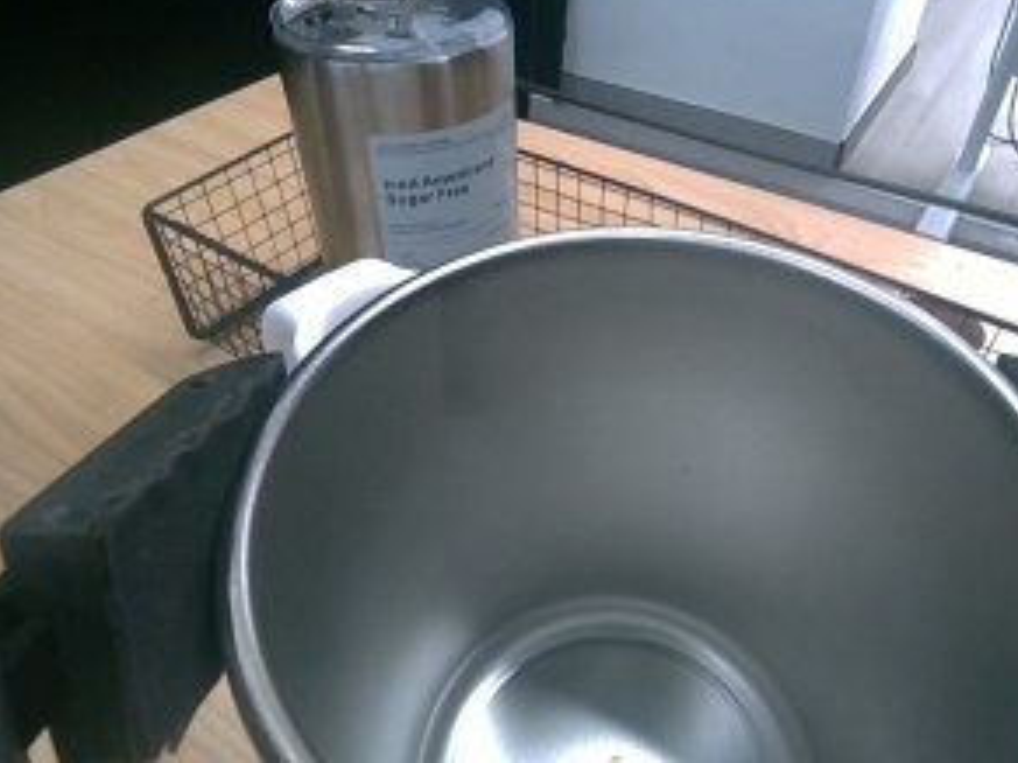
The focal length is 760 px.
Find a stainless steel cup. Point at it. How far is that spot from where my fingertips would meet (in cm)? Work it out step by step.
Where the fingertips would meet: at (628, 400), depth ~ 11.2 cm
Stainless steel cup: at (397, 96), depth ~ 25.8 cm
Forward = object depth - fingertip depth = 25.8 - 11.2 = 14.6 cm
Right of the fingertips ~ -6.7 cm
Down from the fingertips ~ -9.3 cm
Total distance = sqrt(forward**2 + right**2 + down**2) = sqrt(14.6**2 + (-6.7)**2 + (-9.3)**2) = 18.6 cm
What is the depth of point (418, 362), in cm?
9.2
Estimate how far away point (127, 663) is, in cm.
6.1
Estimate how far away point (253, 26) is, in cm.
115.7
